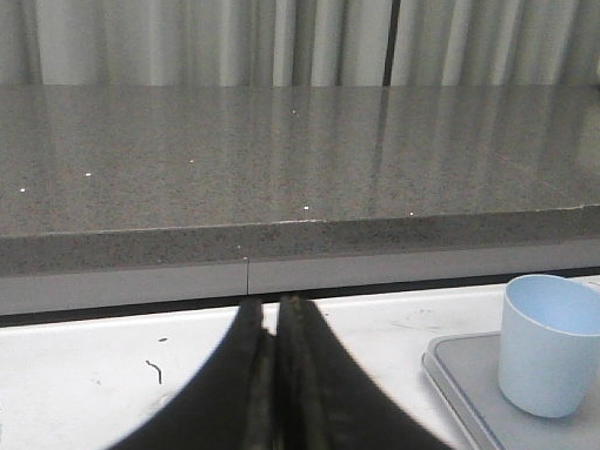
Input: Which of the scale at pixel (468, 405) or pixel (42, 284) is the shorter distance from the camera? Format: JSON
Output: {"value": "scale at pixel (468, 405)"}
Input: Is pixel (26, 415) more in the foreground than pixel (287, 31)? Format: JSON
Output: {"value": true}
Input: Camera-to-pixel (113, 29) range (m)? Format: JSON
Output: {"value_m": 1.081}
